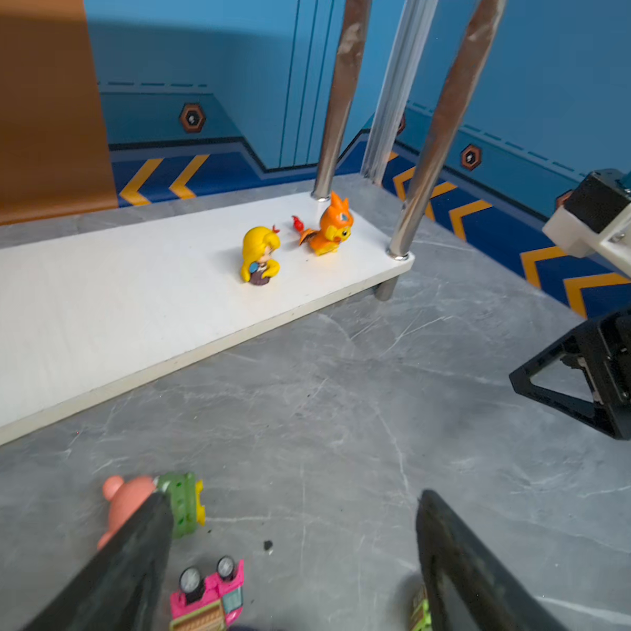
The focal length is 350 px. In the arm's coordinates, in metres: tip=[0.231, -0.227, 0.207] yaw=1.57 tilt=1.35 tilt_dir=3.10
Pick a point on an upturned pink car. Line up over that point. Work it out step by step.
Upturned pink car: at (209, 593)
Going straight down, the gripper lands: below the picture
Error right in the picture ≈ -0.021 m
Error up in the picture ≈ 0.024 m
Picture right, in the arm's axes = (cos(yaw), sin(yaw)) = (cos(1.57), sin(1.57)) = (0.001, 1.000)
Picture up, in the arm's axes = (-sin(yaw), cos(yaw)) = (-1.000, 0.001)
Move = error right × picture right + error up × picture up = -0.021 × (0.001, 1.000) + 0.024 × (-1.000, 0.001) = (-0.024, -0.021) m
New position = tip + move = (0.231, -0.227) + (-0.024, -0.021) = (0.207, -0.248) m
Length of the move = √((-0.024)² + (-0.021)²) = 0.032 m
Already lined up (within 0.02 m)? 0.032 ≥ 0.02, so no
